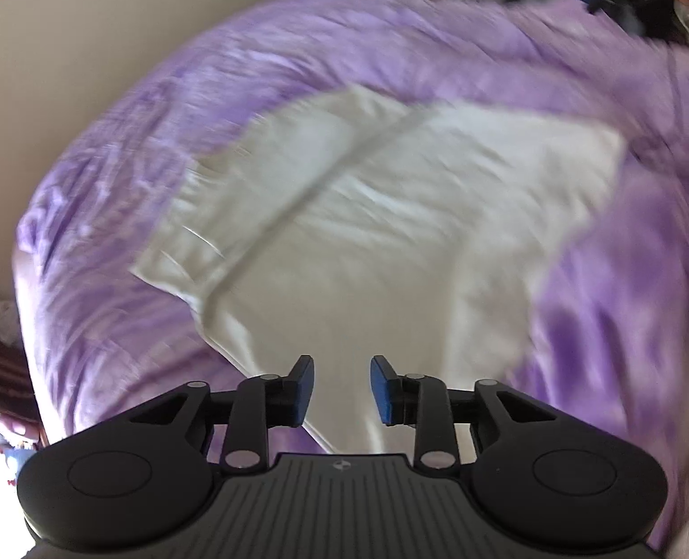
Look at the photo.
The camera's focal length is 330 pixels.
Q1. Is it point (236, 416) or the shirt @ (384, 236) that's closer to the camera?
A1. I'd say point (236, 416).

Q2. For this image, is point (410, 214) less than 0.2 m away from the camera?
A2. No.

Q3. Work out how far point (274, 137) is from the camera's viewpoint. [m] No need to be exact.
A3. The camera is 0.54 m from point (274, 137).

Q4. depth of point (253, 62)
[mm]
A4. Point (253, 62) sits about 723 mm away.

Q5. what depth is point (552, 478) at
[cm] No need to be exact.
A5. Around 5 cm.

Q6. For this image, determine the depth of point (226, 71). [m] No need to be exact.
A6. About 0.74 m from the camera.

